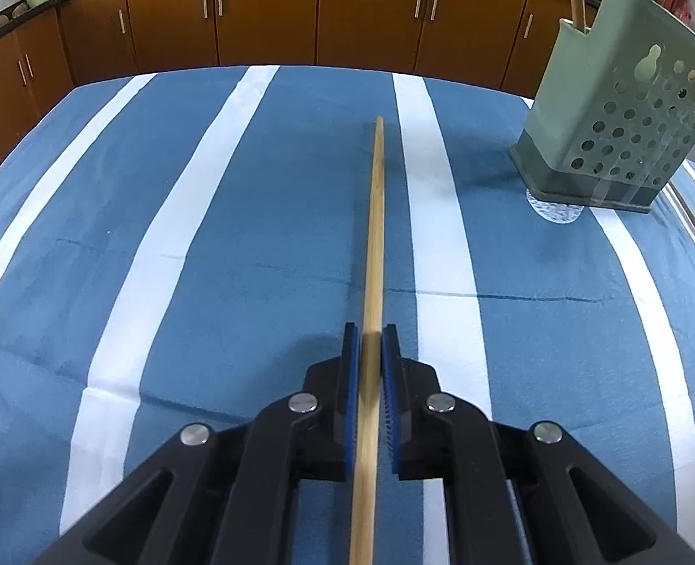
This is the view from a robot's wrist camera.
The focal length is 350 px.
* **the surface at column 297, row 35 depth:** 40 inches
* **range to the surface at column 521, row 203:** 7 inches
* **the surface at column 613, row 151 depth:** 6 inches
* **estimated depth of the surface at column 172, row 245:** 6 inches
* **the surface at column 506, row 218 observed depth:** 7 inches
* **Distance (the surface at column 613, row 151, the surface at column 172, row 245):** 10 inches
